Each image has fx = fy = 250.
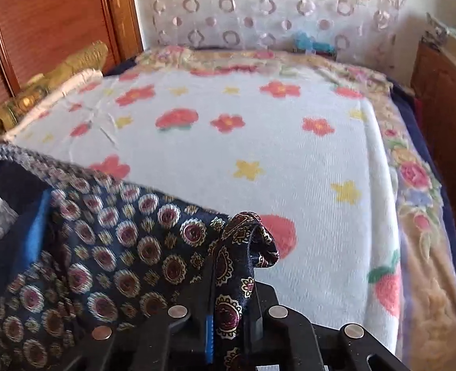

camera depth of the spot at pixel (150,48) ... 80.5 inches
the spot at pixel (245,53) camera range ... 48.0 inches
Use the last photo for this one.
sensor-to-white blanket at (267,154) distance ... 8.4 inches
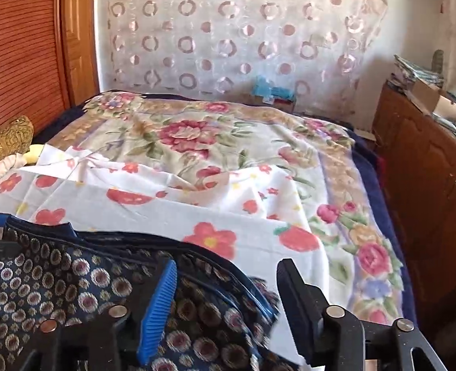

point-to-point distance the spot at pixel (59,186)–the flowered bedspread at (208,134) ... 28.0 inches
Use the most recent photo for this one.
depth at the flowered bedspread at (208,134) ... 38.2 inches
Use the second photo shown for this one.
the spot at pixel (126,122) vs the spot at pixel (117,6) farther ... The spot at pixel (117,6)
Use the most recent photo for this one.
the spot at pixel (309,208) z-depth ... 26.4 inches
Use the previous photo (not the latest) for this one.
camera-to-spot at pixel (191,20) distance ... 68.9 inches
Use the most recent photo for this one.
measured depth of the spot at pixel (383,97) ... 60.1 inches
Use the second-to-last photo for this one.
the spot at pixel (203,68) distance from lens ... 43.1 inches
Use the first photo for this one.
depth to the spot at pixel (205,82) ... 13.5 inches
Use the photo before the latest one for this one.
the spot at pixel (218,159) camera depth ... 8.4 inches
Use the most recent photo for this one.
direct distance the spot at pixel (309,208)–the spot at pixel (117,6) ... 80.6 inches
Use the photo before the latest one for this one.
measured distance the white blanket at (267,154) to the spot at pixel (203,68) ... 40.9 inches
